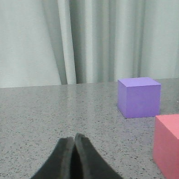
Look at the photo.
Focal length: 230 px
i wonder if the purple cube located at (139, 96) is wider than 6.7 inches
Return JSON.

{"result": false}

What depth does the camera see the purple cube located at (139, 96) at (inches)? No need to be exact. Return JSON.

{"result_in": 16}

